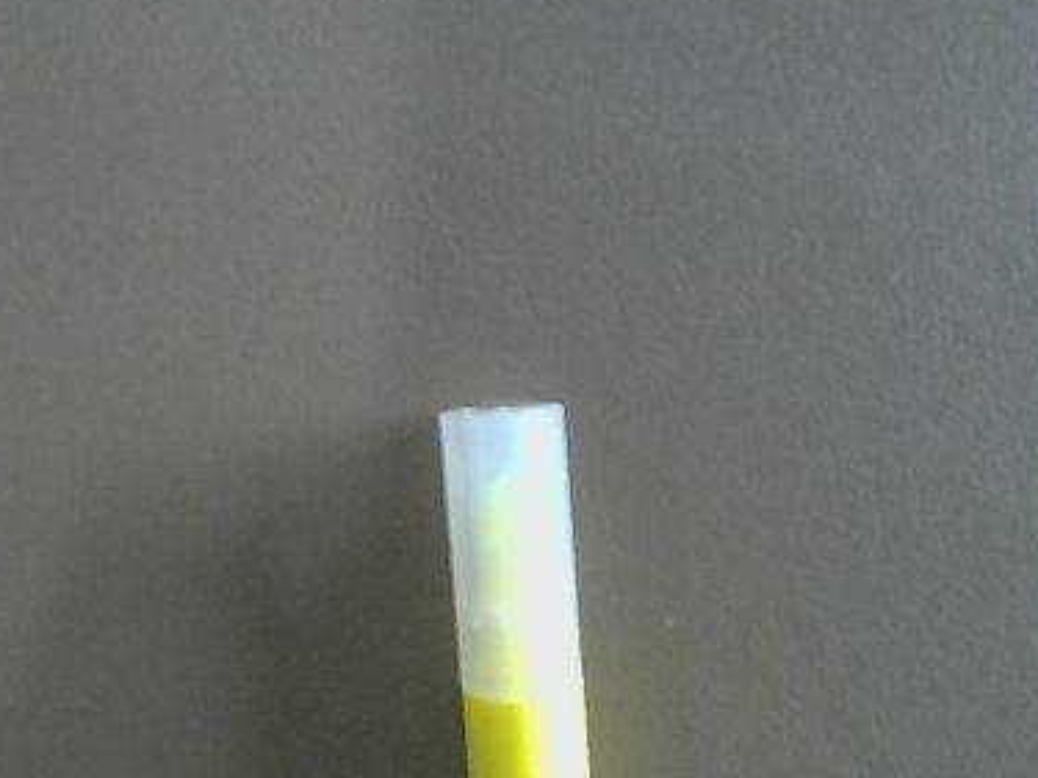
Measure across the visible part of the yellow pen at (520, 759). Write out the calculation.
Physical size ≈ 1.4 cm
Edges: (470, 763), (586, 754)
Size in the image = √((586 - 470)² + (763 - 754)²) = 116 px
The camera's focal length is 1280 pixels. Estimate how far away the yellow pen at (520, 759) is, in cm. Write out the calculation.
Distance from the camera = focal length · physical size / size in the image = 1280 · 1.4 / 116 = 15.4 cm
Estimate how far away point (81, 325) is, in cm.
16.5
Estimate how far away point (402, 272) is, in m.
0.165
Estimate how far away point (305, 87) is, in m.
0.163
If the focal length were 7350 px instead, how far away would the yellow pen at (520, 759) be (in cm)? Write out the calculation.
Distance from the camera = focal length · physical size / size in the image = 7350 · 1.4 / 116 = 88.7 cm
